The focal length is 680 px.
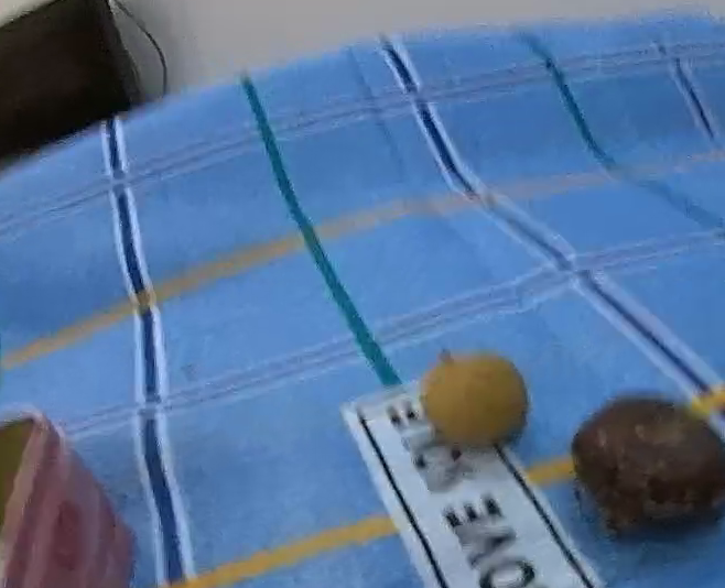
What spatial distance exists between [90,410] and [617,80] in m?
0.312

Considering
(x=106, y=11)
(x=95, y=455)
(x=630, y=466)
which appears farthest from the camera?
(x=106, y=11)

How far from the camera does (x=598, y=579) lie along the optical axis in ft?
0.444

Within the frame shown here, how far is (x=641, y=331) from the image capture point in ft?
0.665

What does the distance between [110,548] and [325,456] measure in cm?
6.6

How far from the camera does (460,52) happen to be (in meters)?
0.360

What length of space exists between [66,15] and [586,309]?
69.67 inches

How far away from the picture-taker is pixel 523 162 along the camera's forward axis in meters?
0.331

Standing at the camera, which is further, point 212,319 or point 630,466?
point 212,319

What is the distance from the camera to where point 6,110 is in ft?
6.039

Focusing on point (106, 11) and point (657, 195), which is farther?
point (106, 11)

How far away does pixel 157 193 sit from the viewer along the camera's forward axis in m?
0.323

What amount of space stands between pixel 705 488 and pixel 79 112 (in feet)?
6.271

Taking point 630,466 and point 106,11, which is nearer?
point 630,466

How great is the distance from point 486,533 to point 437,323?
9.2 cm

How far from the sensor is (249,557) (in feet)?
0.533

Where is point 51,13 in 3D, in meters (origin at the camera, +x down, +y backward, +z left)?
(-0.800, -1.573, 0.821)

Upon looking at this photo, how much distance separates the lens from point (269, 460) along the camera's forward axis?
0.191m

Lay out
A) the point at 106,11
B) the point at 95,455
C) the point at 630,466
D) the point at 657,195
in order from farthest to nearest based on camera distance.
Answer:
the point at 106,11 → the point at 657,195 → the point at 95,455 → the point at 630,466

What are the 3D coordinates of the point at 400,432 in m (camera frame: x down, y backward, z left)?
(0.040, -0.190, -0.011)

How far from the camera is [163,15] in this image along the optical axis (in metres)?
1.622

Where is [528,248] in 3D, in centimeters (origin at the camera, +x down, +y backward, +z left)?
(-1.9, -26.0, -6.4)

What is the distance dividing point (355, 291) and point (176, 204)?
113mm
